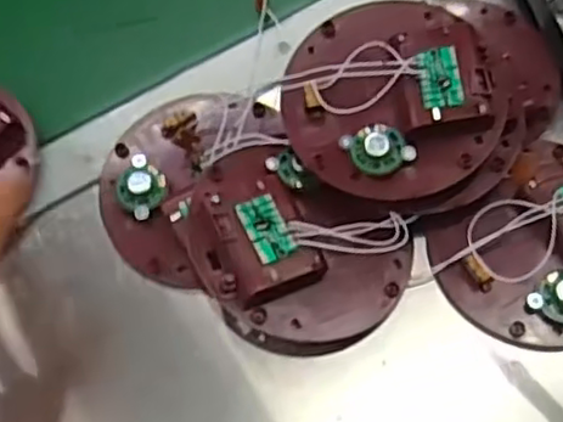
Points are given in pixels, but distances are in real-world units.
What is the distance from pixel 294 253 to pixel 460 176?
0.098 meters

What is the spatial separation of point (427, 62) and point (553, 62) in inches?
4.34

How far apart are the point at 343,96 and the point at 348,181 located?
5.0cm

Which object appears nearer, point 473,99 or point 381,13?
point 473,99

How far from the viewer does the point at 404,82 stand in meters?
0.432

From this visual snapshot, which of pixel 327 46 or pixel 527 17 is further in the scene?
pixel 527 17

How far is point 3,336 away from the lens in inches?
22.11

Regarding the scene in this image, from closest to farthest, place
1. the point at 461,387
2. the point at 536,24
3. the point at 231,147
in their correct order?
1. the point at 231,147
2. the point at 536,24
3. the point at 461,387

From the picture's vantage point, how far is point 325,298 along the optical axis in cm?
41.6

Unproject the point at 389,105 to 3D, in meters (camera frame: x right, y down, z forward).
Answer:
(0.060, -0.058, 0.437)

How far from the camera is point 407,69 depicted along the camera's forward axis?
0.423 meters

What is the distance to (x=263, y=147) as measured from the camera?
1.469ft

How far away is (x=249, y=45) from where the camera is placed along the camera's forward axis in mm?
521

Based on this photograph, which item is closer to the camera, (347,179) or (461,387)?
(347,179)

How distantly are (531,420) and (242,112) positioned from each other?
0.934 feet

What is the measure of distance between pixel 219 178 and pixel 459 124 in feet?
0.432

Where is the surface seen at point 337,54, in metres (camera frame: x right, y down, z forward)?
(0.033, -0.090, 0.461)

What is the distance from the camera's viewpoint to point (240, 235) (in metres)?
0.404

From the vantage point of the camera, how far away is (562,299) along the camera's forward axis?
0.412 m

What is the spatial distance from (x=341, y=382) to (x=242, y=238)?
0.211m

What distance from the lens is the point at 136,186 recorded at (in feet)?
1.513

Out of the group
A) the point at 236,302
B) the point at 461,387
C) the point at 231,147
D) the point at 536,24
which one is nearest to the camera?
the point at 236,302

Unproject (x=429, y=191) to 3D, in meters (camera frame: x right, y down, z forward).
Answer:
(0.079, -0.010, 0.419)
